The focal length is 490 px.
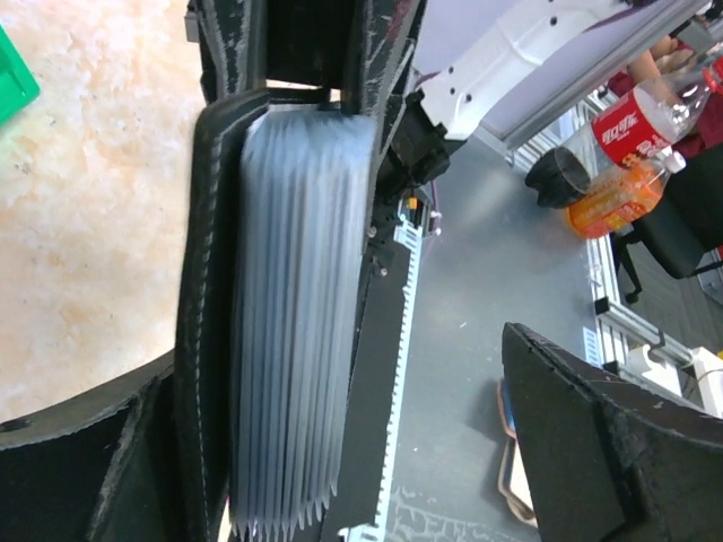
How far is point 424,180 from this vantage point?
0.582m

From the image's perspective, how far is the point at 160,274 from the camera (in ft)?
1.451

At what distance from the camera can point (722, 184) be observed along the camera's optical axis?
2.376 metres

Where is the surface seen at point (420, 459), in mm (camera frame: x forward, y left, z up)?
(509, -62, -197)

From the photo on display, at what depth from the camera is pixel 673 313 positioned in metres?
2.814

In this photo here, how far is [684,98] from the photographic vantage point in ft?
2.319

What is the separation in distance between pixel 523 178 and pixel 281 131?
0.880 meters

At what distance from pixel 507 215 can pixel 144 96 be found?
1.856 ft

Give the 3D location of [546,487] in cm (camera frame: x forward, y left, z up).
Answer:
(11.2, -4.3, -5.0)

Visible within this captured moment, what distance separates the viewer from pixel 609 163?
82.5 cm

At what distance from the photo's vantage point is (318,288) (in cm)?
8.6

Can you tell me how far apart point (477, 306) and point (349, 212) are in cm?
60.3

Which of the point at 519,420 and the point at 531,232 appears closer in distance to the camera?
the point at 519,420

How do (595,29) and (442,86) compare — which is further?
(595,29)

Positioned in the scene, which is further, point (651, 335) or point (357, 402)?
point (651, 335)

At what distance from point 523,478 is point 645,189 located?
545 millimetres

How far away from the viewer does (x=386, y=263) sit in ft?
1.966
